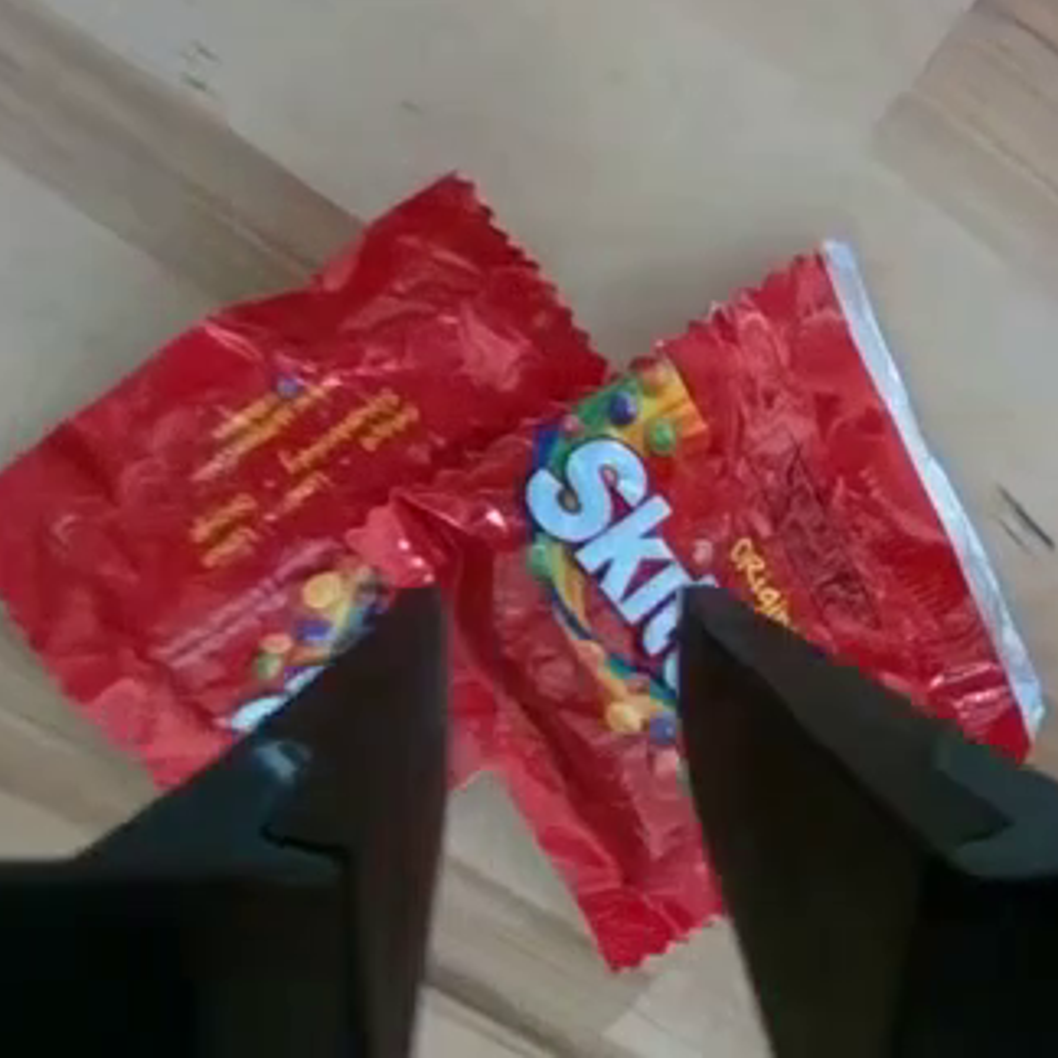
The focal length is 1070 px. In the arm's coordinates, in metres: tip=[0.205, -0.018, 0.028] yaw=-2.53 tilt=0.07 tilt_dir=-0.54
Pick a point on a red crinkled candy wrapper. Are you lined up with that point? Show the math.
Red crinkled candy wrapper: pixel (736, 471)
Where the gripper would land: (580, 538)
Error right in the image ≈ 0.020 m
Error up in the image ≈ 0.008 m
Image right, in the arm's axes = (cos(yaw), sin(yaw)) = (cos(-2.53), sin(-2.53)) = (-0.819, -0.574)
Image up, in the arm's axes = (-sin(yaw), cos(yaw)) = (0.574, -0.819)
Move = error right × image right + error up × image up = 0.020 × (-0.819, -0.574) + 0.008 × (0.574, -0.819) = (-0.012, -0.018) m
Target = tip + move = (0.205, -0.018) + (-0.012, -0.018) = (0.193, -0.036) m
Length of the move = √((-0.012)² + (-0.018)²) = 0.022 m
Lined up (within 0.02 m)? 0.022 ≥ 0.02, so no
